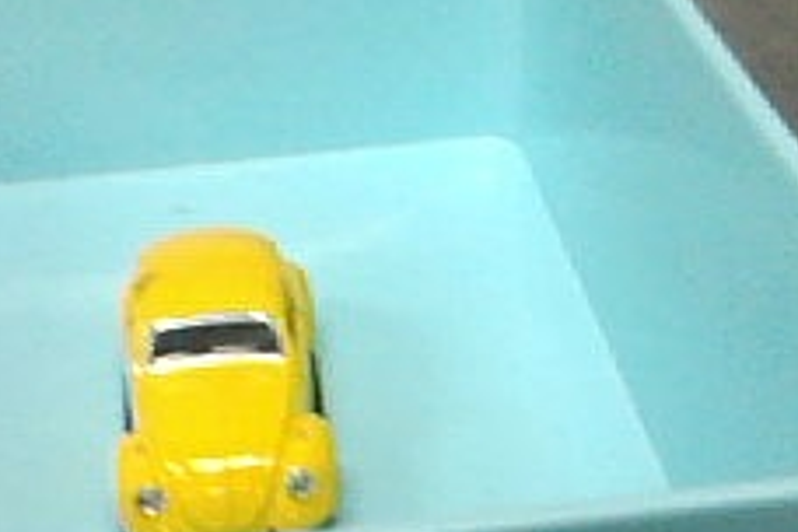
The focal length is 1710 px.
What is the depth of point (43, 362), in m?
0.433
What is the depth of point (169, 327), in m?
0.374
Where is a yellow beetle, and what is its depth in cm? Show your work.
Pixel: (229, 439)
Edges: (126, 394), (317, 372)
Size in pixels = √((317 - 126)² + (394 - 372)²) = 192 px
True size ≈ 4.1 cm
Depth = focal length × true size / size in pixels = 1710 × 4.1 / 192 = 36.5 cm
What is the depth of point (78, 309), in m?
0.453
